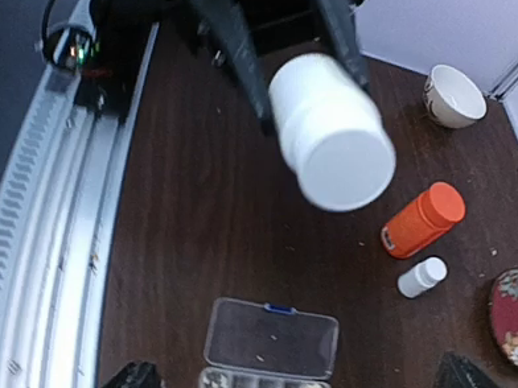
In this shot, the vertical image direction of the small white bottle @ [431, 271] with respect to the box lid is up.
Horizontal side of the box lid where the fingertips appear: right
To align with the gripper, the small white bottle @ [431, 271] must be shifted in the image frame to the left.
from the camera's view, the box lid is, relative to the orange bottle @ [436, 209], on the left.
The answer for where the orange bottle @ [436, 209] is vertically in the image relative to the box lid is up.
